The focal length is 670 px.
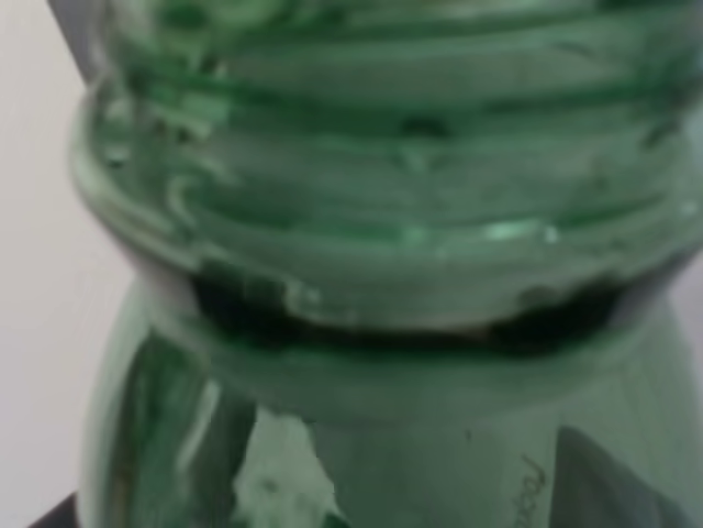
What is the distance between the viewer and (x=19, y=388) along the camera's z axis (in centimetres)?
25.3

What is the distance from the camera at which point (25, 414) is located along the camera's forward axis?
0.827 ft

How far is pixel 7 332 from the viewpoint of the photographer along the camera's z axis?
259 mm
